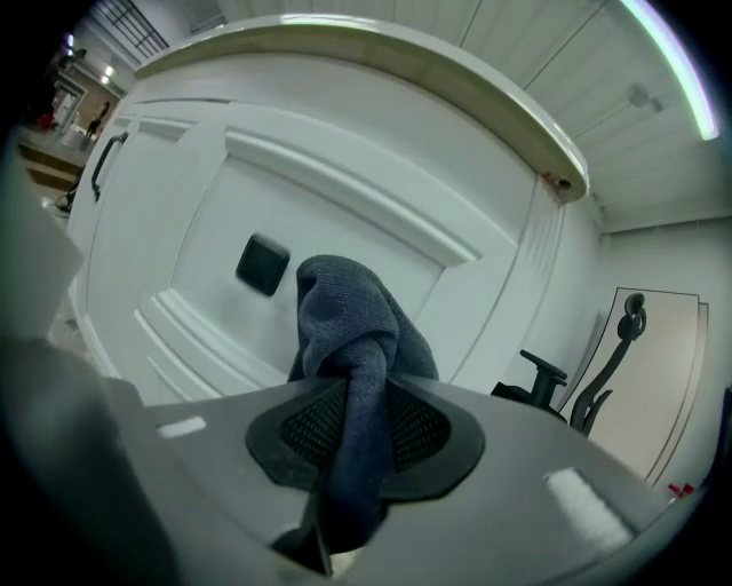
| nearer to lens (the spot at pixel (507, 357) / the dark blue-grey cloth at (355, 342)) | the dark blue-grey cloth at (355, 342) |
| Euclidean distance the spot at pixel (295, 298) to the dark blue-grey cloth at (355, 342) | 5 centimetres |
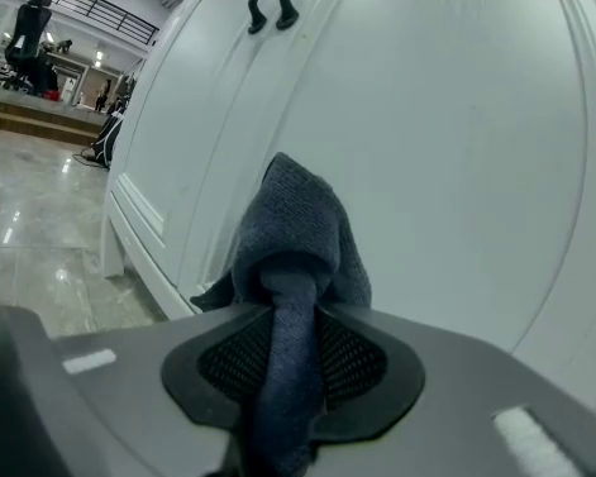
| Euclidean distance the dark blue cloth at (299, 232) to the spot at pixel (420, 314) | 8 centimetres |
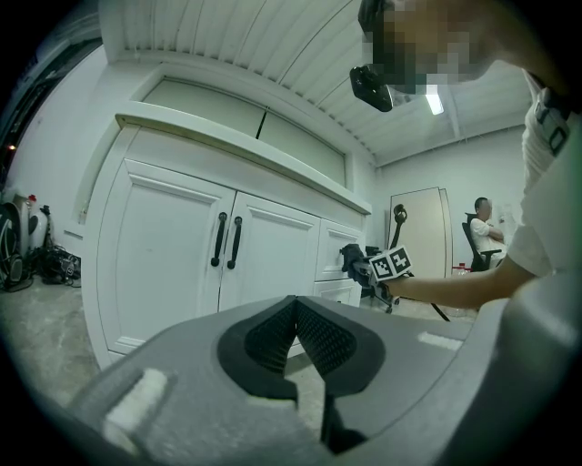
| Euclidean distance the spot at pixel (213, 116) to the doors at (181, 263) | 190 centimetres |
